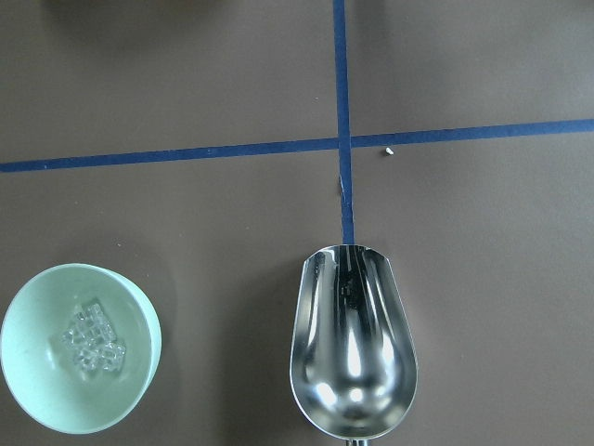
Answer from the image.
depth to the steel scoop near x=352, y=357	13.3 inches
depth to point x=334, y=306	13.7 inches
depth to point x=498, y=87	14.2 inches
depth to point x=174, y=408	15.3 inches
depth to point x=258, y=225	15.1 inches
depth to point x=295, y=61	15.1 inches
